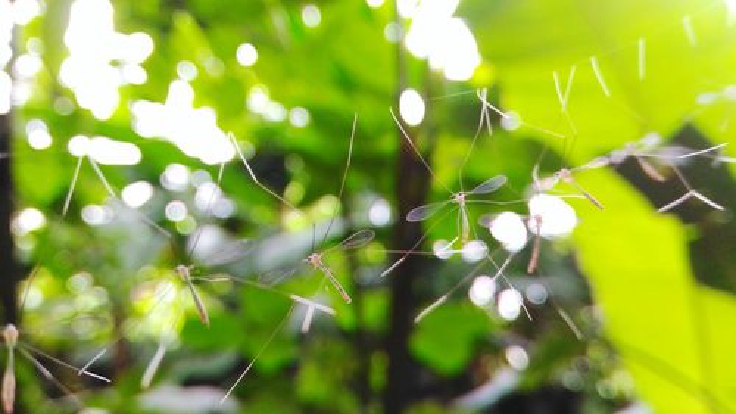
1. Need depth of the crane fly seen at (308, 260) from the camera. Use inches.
7.0 inches
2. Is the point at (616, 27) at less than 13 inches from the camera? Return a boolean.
true
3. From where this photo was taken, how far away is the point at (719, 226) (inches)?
10.4 inches
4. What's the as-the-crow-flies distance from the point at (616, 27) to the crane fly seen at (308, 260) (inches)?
4.6 inches
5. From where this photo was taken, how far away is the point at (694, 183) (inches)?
9.7 inches
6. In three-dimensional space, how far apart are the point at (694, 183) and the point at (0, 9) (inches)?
5.8 inches
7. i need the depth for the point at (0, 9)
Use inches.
9.8 inches
